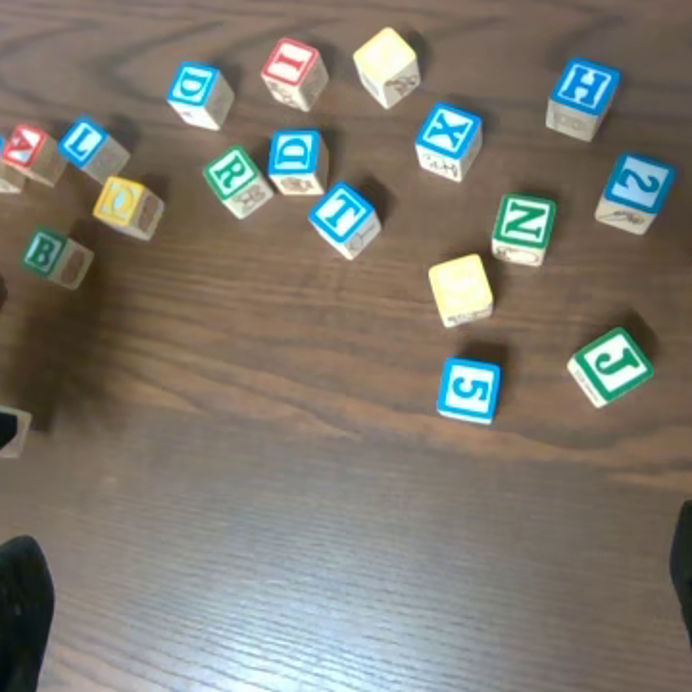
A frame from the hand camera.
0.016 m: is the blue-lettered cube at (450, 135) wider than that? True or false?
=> true
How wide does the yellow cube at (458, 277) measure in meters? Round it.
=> From the image, the width of the yellow cube at (458, 277) is estimated at 0.03 m.
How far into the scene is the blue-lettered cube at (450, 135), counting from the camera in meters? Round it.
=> The distance from the camera to the blue-lettered cube at (450, 135) comes out to 0.37 m.
